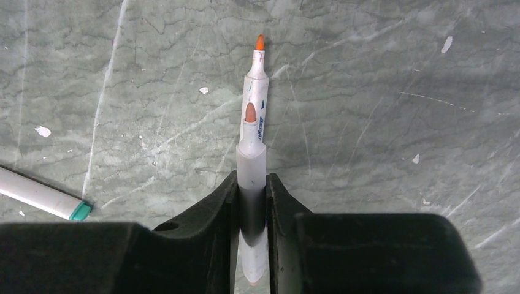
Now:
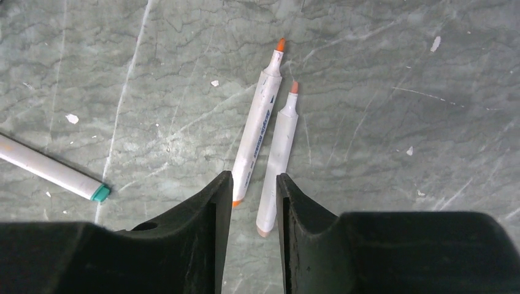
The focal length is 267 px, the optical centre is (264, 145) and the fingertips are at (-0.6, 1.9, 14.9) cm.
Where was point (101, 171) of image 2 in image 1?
[80, 188]
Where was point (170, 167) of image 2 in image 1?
[157, 181]
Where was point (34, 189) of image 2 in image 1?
[5, 208]
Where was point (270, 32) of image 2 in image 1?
[264, 33]
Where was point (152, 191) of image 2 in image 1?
[138, 207]
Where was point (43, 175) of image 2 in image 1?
[12, 195]
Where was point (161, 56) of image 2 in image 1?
[142, 61]
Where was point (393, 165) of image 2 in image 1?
[398, 174]
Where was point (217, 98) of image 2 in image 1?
[207, 107]
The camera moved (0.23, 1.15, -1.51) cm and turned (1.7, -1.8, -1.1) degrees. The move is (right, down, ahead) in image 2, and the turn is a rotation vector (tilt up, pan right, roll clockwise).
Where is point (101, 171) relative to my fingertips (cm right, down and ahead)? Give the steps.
Match in image 1: (80, 188)
Lens distortion: small
Corrected for the turn = (80, 188) rotated by (-1.7, 1.8, 1.1) degrees = (90, 192)
Shift in y = 192 − 171 = 21 px
Pixels from centre = 192 − 145 = 47 px
Depth = (focal length × move down − pixels from centre × move ahead) / shift = (267 × 1.15 − 47 × (-1.51)) / 21 = (307.05 − (-70.97)) / 21 = 378.02 / 21 = 18.0 cm
Right of the camera = (x − centre x) × depth / focal length = (101 − 264) × 18.0 / 267 = -11.0 cm
Down from the camera = (y − centre y) × depth / focal length = (171 − 145) × 18.0 / 267 = 1.8 cm
Offset = (right, down, depth) − fingertips = (-11.0, 1.8, 18.0) − (-0.6, 1.9, 14.9) = (-10.4, -0.1, 3.1) cm
Between the fingers? no
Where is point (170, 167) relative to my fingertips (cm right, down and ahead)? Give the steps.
Match in image 1: (157, 181)
Lens distortion: small
Corrected for the turn = (157, 181) rotated by (-1.7, 1.8, 1.1) degrees = (165, 187)
Shift in y = 187 − 167 = 20 px
Pixels from centre = 187 − 145 = 42 px
Depth = (focal length × move down − pixels from centre × move ahead) / shift = (267 × 1.15 − 42 × (-1.51)) / 20 = (307.05 − (-63.42)) / 20 = 370.47 / 20 = 18.5 cm
Right of the camera = (x − centre x) × depth / focal length = (170 − 264) × 18.5 / 267 = -6.5 cm
Down from the camera = (y − centre y) × depth / focal length = (167 − 145) × 18.5 / 267 = 1.5 cm
Offset = (right, down, depth) − fingertips = (-6.5, 1.5, 18.5) − (-0.6, 1.9, 14.9) = (-5.9, -0.4, 3.6) cm
Between the fingers? no
